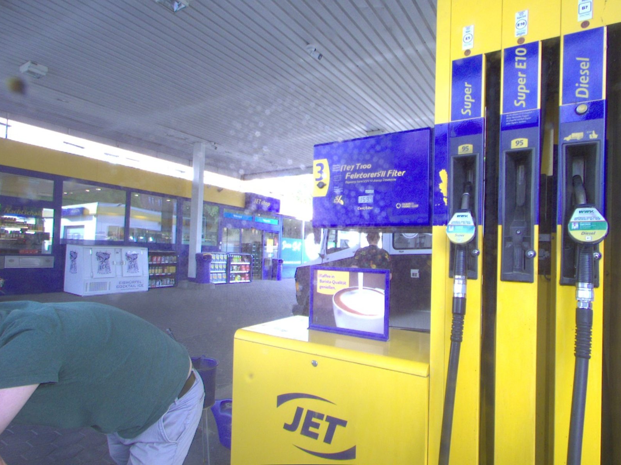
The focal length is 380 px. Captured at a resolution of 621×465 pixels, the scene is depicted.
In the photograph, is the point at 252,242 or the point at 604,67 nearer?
the point at 604,67

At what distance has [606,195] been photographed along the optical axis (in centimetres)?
118

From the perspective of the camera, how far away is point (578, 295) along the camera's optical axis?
431cm

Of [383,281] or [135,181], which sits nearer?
[383,281]

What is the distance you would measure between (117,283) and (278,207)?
811 cm

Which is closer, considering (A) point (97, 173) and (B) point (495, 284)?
(B) point (495, 284)

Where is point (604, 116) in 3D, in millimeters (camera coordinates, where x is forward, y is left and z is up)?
(1169, -890, 337)

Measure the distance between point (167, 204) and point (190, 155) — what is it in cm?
208

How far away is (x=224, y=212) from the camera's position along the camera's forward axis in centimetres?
1465

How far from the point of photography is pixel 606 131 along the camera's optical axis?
1.18 metres

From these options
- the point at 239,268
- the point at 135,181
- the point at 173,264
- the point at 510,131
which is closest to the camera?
the point at 510,131

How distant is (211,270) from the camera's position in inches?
488

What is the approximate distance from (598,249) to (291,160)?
1391 cm

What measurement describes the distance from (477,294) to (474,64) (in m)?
4.24

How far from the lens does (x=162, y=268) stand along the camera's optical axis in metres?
11.7

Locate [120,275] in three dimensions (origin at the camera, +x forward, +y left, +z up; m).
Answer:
(10.04, 5.06, -1.09)

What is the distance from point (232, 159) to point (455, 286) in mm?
11455

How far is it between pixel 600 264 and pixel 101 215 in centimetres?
1682

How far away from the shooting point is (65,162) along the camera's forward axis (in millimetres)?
9722

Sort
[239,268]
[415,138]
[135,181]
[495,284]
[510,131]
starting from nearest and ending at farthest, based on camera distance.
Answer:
1. [510,131]
2. [415,138]
3. [495,284]
4. [135,181]
5. [239,268]

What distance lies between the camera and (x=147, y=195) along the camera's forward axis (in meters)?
12.7

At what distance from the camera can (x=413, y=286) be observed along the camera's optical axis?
17.5 feet

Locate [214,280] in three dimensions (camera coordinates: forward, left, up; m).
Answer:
(13.51, 3.42, -1.66)
